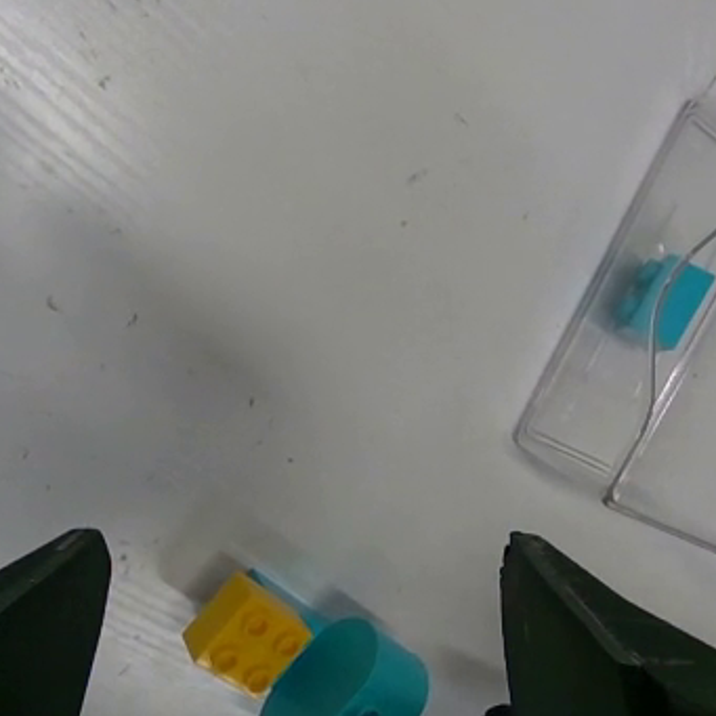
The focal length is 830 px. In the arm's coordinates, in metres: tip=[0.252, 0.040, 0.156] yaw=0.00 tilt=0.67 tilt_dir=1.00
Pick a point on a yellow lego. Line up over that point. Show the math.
Yellow lego: at (246, 635)
Where the gripper would land: (132, 373)
Error right in the picture ≈ 0.027 m
Error up in the picture ≈ -0.086 m
Picture right, in the arm's axes = (cos(yaw), sin(yaw)) = (cos(0.00), sin(0.00)) = (1.000, 0.000)
Picture up, in the arm's axes = (-sin(yaw), cos(yaw)) = (0.000, 1.000)
Move = error right × picture right + error up × picture up = 0.027 × (1.000, 0.000) + (-0.086) × (0.000, 1.000) = (0.027, -0.086) m
New position = tip + move = (0.252, 0.040) + (0.027, -0.086) = (0.279, -0.046) m
Length of the move = √(0.027² + (-0.086)²) = 0.090 m
Lined up before moving (within 0.02 m)? 0.090 ≥ 0.02, so no
